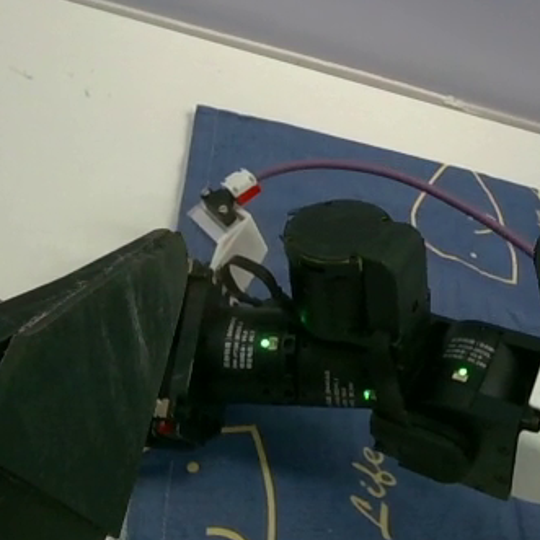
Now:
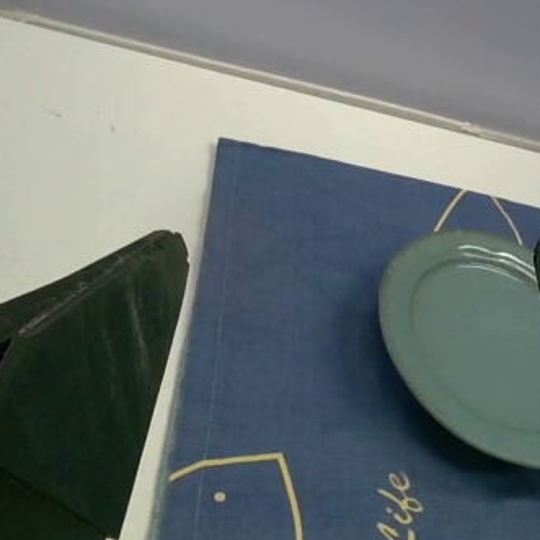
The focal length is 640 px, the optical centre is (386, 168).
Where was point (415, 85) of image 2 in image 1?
[399, 57]
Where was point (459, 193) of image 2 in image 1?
[440, 167]
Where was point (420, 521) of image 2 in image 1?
[393, 494]
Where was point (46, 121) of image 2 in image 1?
[16, 83]
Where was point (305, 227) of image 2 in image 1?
[284, 198]
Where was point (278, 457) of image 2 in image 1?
[251, 430]
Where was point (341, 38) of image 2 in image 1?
[325, 6]
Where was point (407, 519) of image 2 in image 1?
[380, 492]
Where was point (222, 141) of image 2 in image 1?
[200, 108]
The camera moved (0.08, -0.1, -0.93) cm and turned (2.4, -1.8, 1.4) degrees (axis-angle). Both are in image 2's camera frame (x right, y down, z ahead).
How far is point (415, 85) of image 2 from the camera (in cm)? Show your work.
Same point in image 1: (399, 57)
Lens distortion: small
Corrected for the turn = (399, 57) rotated by (-2.4, 1.8, -1.4) degrees = (417, 84)
Disparity in x = 417 - 415 = 2 px, too small to triangulate
Estimated depth ≈ 80.0 cm
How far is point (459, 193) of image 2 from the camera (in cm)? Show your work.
Same point in image 1: (440, 167)
Lens distortion: small
Corrected for the turn = (440, 167) rotated by (-2.4, 1.8, -1.4) degrees = (461, 192)
Disparity in x = 461 - 459 = 2 px, too small to triangulate
Estimated depth ≈ 71.5 cm
